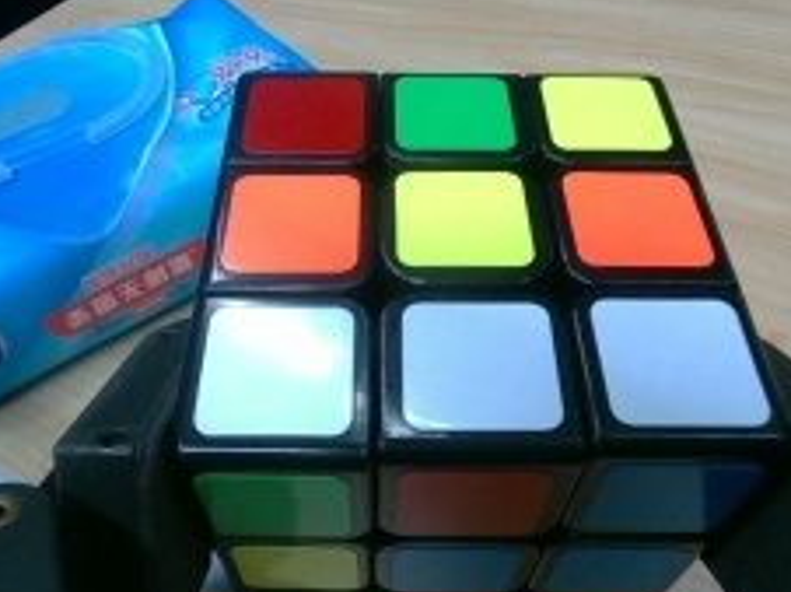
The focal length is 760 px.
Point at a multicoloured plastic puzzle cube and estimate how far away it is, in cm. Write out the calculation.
Location: (467, 313)
Endpoints: (195, 347), (762, 358)
Size in the image = sqrt((762 - 195)^2 + (358 - 347)^2) = 567 px
True size: about 5.6 cm
Depth = focal length * true size / size in the image = 760 * 5.6 / 567 = 7.5 cm
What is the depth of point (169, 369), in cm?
8.2
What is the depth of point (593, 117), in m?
0.092
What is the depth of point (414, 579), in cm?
9.2
